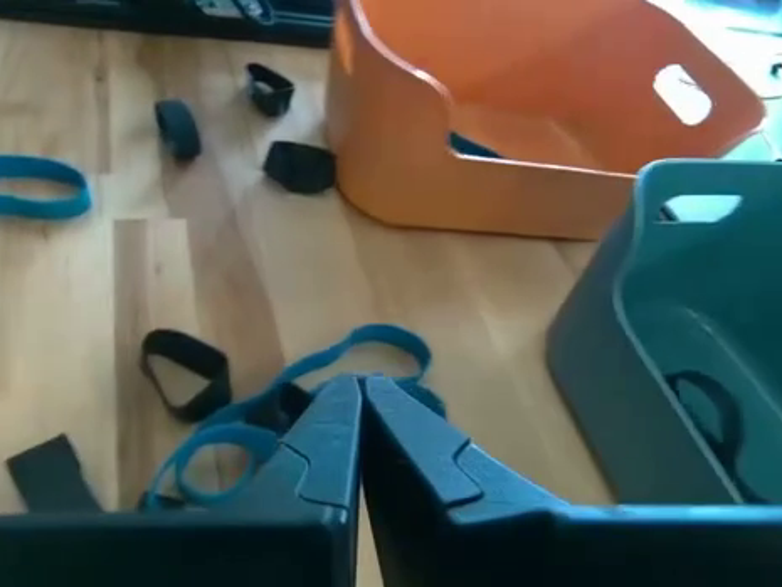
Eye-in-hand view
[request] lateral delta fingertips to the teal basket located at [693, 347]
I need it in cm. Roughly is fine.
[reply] Right 24 cm.
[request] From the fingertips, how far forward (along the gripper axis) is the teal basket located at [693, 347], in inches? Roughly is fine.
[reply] 9 in.
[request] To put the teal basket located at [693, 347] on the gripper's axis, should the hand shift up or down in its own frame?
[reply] Down.
